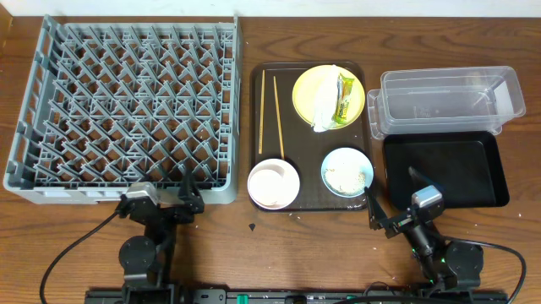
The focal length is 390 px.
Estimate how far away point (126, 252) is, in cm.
58.9
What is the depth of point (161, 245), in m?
0.667
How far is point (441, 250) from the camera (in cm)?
60.9
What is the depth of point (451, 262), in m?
0.584
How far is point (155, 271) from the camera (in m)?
0.618
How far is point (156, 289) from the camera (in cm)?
64.9
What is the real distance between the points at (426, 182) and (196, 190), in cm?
43.1
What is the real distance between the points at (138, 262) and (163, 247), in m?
0.089
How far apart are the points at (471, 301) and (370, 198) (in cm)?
23.0
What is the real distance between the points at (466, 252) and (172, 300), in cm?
47.2
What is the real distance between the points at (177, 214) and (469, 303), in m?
0.509
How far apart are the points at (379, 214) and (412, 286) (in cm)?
16.5
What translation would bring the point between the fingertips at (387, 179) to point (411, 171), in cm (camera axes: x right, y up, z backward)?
4.6, 1.6, 0.0
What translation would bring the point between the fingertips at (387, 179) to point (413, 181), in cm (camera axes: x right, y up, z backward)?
5.4, -0.6, -0.8
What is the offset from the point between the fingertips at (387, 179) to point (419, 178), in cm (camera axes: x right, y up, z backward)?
5.5, 0.3, 1.9
